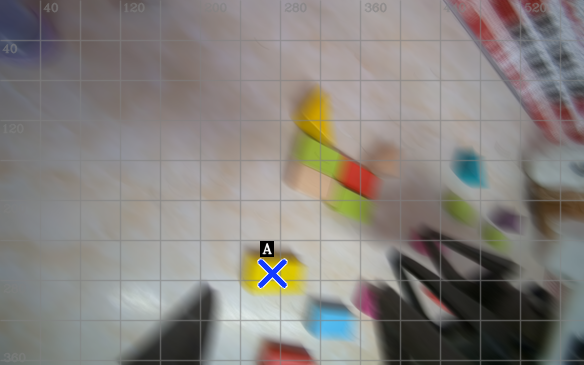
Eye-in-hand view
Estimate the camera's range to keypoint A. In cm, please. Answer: 21.8
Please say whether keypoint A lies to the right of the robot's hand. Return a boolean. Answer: False
